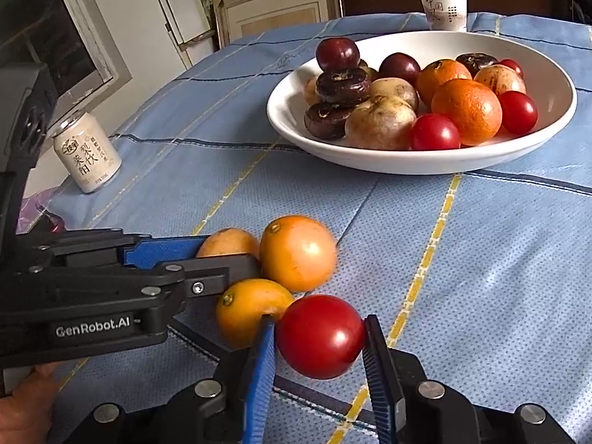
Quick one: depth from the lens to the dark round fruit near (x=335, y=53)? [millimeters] 272 millimeters.
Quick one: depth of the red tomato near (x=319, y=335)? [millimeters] 106 millimeters.
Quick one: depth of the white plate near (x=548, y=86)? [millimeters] 219 millimeters.
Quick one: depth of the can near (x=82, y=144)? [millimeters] 309 millimeters.
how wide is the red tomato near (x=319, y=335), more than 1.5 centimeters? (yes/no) yes
